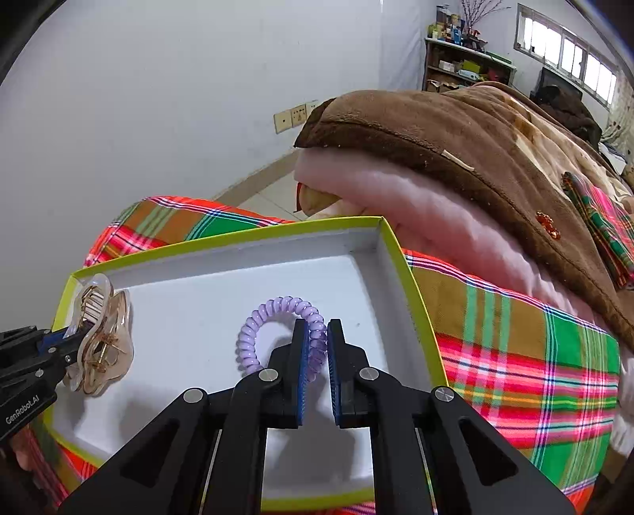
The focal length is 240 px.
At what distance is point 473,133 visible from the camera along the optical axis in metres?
0.248

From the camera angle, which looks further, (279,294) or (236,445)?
(279,294)

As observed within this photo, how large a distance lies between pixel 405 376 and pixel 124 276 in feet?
0.706

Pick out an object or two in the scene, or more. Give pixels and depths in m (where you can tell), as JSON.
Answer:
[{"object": "purple spiral hair tie", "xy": [246, 340]}, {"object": "box", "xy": [237, 237], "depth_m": 0.151}]

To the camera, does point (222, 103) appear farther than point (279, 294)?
Yes

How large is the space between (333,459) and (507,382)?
0.118m

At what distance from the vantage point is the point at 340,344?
0.304ft

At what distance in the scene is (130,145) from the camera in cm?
50.7

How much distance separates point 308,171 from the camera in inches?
12.63

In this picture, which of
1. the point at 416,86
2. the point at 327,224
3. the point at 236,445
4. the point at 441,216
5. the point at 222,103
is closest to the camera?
the point at 236,445

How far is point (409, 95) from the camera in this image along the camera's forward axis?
29.1 cm

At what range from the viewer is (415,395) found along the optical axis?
67 millimetres

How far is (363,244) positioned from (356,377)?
4.07 inches

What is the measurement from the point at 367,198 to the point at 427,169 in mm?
76

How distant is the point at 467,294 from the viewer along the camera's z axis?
143 millimetres

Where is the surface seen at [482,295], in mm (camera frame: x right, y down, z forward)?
(117, 21, 141)

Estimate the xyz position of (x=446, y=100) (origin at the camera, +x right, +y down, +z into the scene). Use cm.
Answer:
(22.4, -28.3, 30.1)

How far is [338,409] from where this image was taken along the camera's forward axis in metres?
0.066
